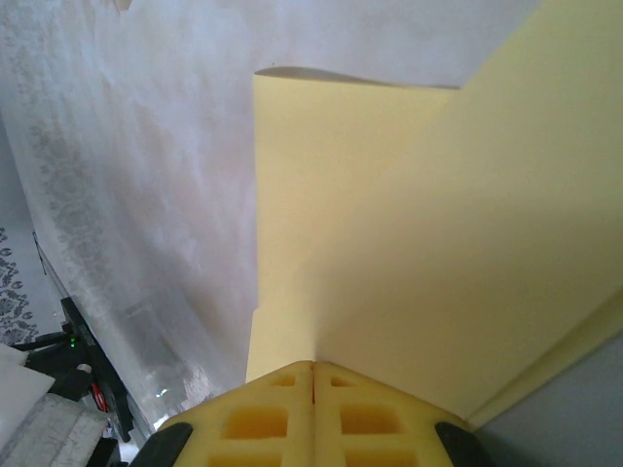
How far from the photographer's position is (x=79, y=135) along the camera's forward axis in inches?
8.27

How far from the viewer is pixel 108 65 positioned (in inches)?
5.74

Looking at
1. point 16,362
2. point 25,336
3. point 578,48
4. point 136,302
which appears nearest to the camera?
point 578,48

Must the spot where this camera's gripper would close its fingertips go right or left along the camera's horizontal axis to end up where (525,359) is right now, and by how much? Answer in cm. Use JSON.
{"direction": "right", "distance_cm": 2.9}

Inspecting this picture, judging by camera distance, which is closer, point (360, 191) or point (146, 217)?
point (360, 191)

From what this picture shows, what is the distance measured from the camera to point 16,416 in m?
0.117

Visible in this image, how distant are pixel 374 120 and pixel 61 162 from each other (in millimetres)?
283

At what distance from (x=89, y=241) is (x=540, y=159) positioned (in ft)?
0.964

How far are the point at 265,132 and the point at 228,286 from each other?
0.178 feet

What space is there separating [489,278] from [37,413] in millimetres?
140

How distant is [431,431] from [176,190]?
0.344 feet

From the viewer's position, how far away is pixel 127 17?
0.122 metres

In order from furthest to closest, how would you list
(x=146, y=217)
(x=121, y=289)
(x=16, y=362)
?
(x=121, y=289)
(x=146, y=217)
(x=16, y=362)

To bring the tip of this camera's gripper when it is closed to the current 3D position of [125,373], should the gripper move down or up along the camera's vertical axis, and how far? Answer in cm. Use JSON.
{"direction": "down", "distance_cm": 7.6}

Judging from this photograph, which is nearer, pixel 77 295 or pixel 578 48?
pixel 578 48

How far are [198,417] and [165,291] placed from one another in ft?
0.364

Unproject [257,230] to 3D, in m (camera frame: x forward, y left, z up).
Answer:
(0.097, 0.014, 0.002)

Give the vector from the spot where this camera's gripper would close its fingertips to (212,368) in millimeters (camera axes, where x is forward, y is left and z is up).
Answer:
(56, 39, -16)

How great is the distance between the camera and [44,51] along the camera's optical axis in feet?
0.719

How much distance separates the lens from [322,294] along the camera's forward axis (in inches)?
3.28

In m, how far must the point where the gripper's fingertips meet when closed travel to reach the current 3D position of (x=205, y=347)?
0.070

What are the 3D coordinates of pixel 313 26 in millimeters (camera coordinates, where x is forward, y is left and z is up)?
(65, 0, 36)

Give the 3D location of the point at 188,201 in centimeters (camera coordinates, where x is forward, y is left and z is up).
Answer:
(12.4, 4.0, 1.2)

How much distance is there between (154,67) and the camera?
0.383ft

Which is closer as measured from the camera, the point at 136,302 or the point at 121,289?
the point at 136,302

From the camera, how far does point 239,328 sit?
120mm

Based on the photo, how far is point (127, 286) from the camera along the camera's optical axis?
0.726ft
